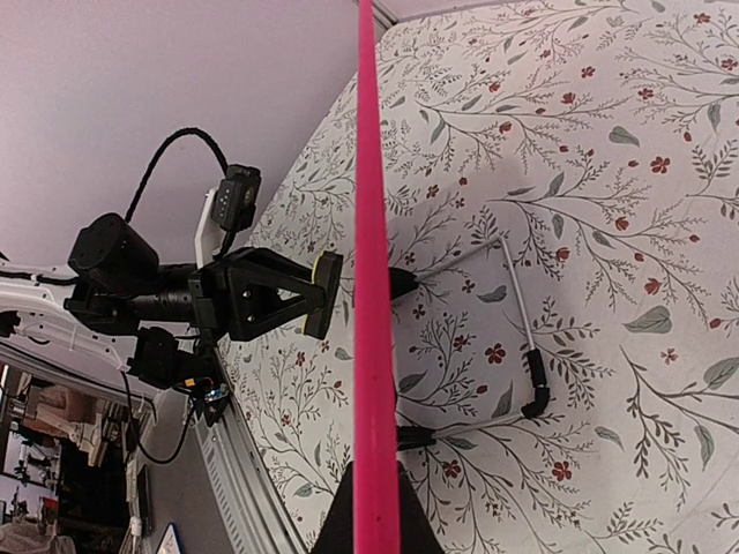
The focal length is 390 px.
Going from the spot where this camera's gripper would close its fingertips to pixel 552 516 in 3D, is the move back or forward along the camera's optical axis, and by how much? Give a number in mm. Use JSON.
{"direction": "forward", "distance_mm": 113}

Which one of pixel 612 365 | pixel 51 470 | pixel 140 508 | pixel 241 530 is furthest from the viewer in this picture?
pixel 51 470

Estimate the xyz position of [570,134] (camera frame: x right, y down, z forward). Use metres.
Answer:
(0.182, -0.128, 0.312)

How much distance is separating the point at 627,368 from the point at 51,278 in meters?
0.56

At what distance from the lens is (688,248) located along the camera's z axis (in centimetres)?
20.7

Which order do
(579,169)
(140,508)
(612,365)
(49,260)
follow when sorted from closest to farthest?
(612,365) < (579,169) < (49,260) < (140,508)

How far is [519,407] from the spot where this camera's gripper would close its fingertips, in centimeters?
20.0

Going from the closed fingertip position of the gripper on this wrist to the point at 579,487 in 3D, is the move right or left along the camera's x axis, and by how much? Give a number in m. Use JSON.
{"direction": "right", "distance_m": 0.132}

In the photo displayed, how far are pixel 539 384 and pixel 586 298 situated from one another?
2.76 inches

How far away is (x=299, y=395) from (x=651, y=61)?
1.691ft

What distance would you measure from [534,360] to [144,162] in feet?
2.28

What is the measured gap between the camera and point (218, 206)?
305 millimetres

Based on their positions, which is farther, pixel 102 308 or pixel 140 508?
pixel 140 508

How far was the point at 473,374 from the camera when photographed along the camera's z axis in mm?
297

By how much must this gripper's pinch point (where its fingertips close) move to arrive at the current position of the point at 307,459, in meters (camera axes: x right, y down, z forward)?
(-0.070, 0.146, 0.294)

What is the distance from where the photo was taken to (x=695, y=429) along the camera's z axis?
0.545 ft

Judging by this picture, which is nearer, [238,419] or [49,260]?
[238,419]

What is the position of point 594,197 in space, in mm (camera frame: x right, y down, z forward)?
(177, -61, 275)

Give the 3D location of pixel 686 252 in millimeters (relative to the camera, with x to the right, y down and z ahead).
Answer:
(214, -16, 208)

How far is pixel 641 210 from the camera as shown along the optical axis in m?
0.24

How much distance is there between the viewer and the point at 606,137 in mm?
283

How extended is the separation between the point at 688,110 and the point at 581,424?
0.26 m

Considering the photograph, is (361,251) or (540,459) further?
(540,459)

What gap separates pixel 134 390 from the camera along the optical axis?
78.6 cm

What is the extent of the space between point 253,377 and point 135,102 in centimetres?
52.2

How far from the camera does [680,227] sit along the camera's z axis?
0.22m

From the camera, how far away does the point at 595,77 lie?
0.31 m
